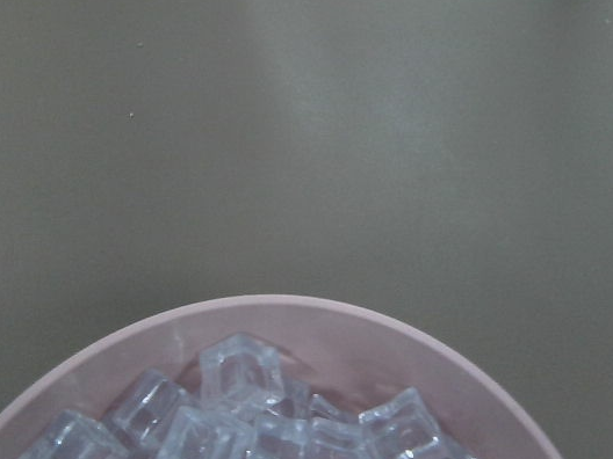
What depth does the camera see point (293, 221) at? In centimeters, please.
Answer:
30.6
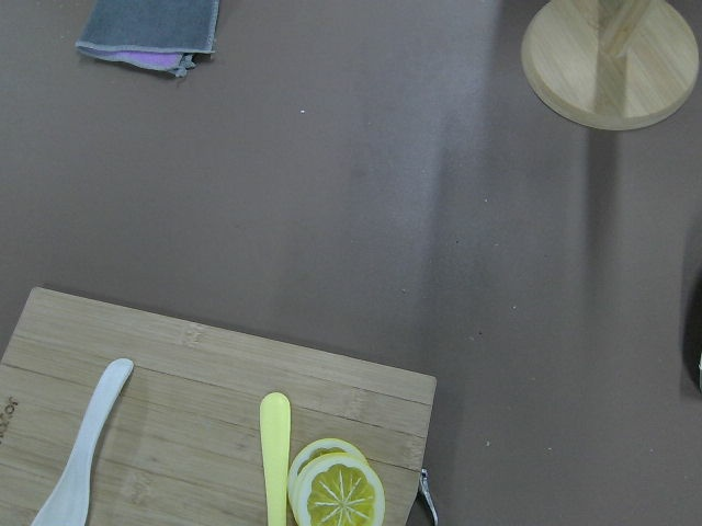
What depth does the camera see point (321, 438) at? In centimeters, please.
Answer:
35.4
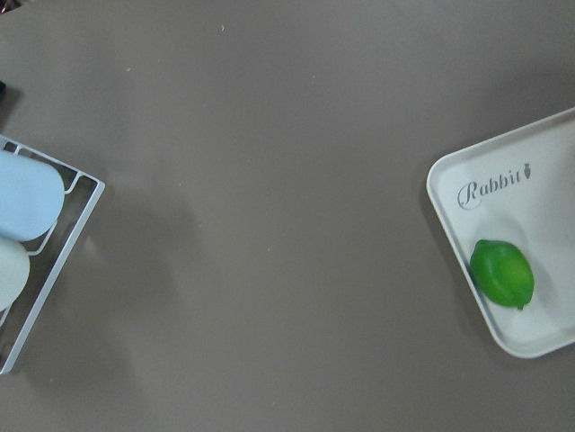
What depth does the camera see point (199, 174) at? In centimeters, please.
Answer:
42.9
